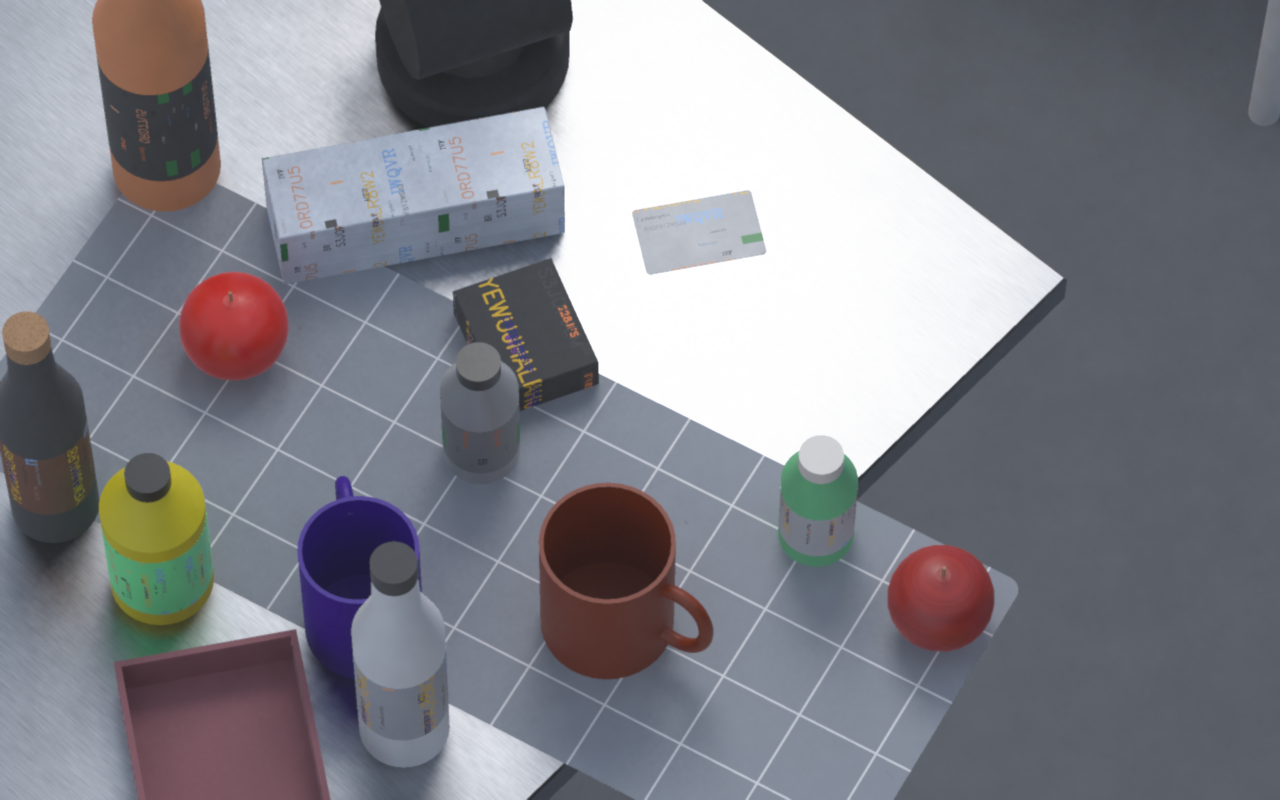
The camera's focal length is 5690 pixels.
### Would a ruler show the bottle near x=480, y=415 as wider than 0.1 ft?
Yes

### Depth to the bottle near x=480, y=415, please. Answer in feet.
12.4

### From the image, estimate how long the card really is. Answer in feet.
0.3

